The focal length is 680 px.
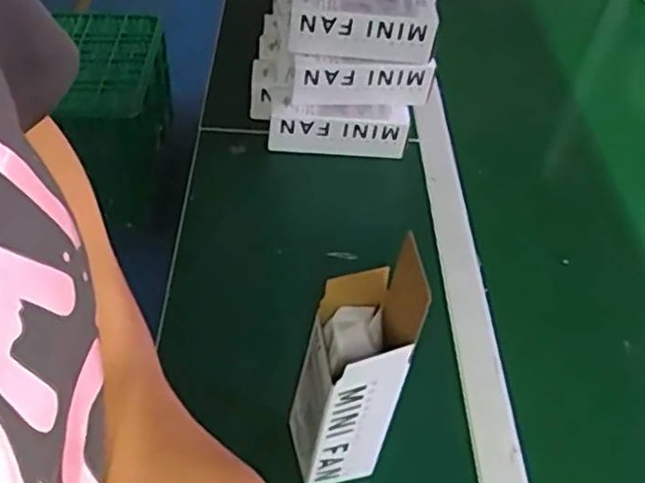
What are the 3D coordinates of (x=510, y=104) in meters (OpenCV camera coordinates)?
(0.400, -0.296, 1.488)

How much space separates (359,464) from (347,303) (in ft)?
0.55

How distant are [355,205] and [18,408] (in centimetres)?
69.3

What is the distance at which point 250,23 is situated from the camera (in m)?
1.38

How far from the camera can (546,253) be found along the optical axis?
0.83m

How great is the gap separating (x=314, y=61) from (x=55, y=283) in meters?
0.67

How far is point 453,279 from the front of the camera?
770 millimetres

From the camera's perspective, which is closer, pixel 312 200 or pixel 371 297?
pixel 371 297

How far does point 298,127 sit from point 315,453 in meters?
0.44

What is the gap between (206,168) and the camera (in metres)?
0.93

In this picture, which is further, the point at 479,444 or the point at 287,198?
the point at 287,198

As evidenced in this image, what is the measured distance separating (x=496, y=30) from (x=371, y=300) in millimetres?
1062

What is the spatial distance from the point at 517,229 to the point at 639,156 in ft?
3.59

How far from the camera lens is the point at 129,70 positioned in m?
1.74

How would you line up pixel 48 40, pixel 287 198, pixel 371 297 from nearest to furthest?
pixel 48 40
pixel 371 297
pixel 287 198

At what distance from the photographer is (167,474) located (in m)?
0.26

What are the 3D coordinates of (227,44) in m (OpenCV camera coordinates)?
(-0.209, -0.436, 1.461)

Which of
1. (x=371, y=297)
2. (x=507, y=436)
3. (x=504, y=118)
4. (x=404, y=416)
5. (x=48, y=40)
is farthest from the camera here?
(x=504, y=118)

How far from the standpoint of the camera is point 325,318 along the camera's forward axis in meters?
0.51

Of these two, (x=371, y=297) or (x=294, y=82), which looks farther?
(x=294, y=82)

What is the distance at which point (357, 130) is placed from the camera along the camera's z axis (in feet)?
2.84

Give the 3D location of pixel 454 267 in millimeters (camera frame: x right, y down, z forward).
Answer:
(145, 27, 783)

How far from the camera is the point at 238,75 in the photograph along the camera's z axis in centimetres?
149.4
